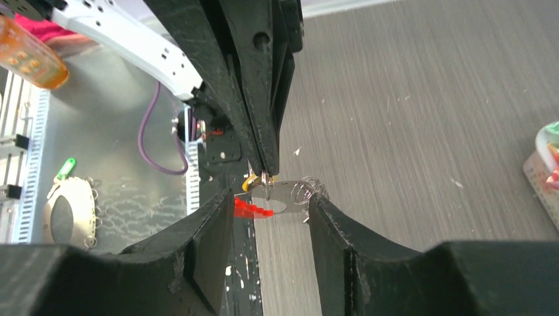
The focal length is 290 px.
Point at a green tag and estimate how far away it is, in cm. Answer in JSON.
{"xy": [68, 164], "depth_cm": 61.0}
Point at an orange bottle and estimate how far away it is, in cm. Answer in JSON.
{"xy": [29, 59], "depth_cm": 59.0}
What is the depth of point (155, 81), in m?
0.65
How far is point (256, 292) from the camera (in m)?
0.50
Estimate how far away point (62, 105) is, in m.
0.67
